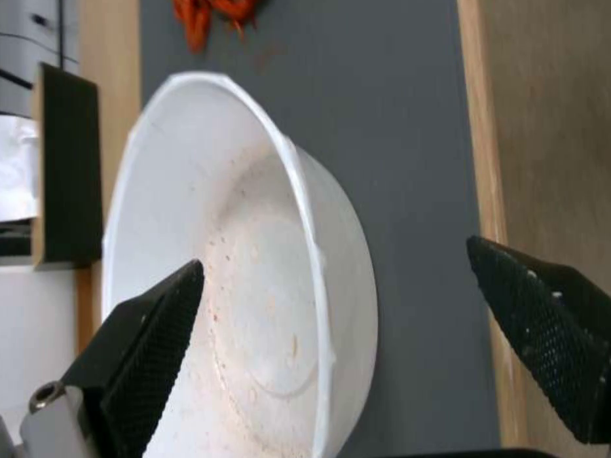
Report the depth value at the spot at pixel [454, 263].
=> I'd estimate 19.0 centimeters.
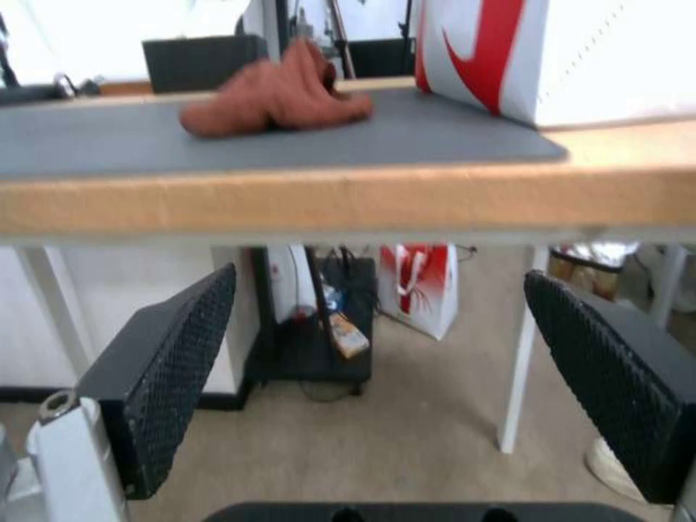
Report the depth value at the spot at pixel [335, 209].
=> I'd estimate 19.0 centimeters.
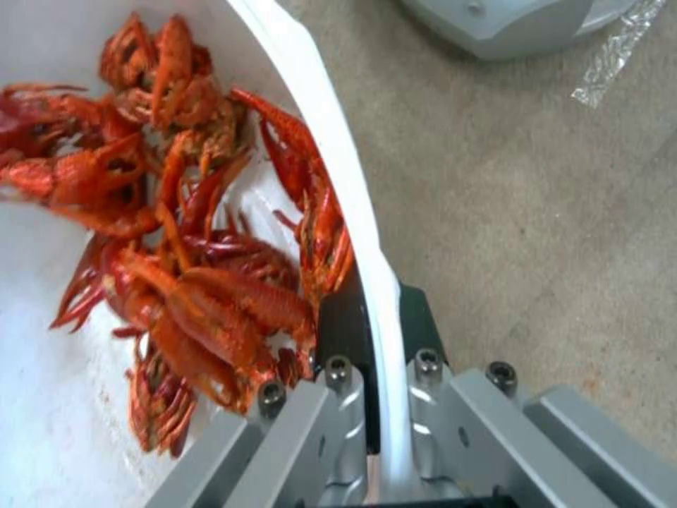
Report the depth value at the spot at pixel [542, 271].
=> I'd estimate 62.1 centimeters.
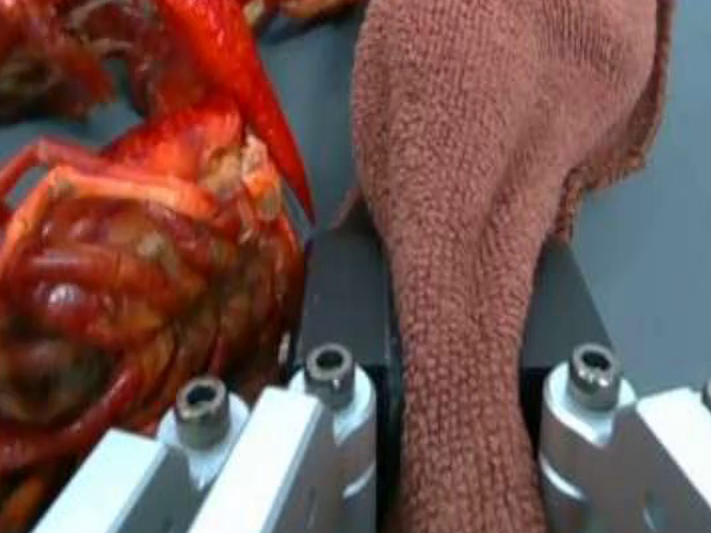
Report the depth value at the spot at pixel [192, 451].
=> I'd estimate 8.7 centimeters.
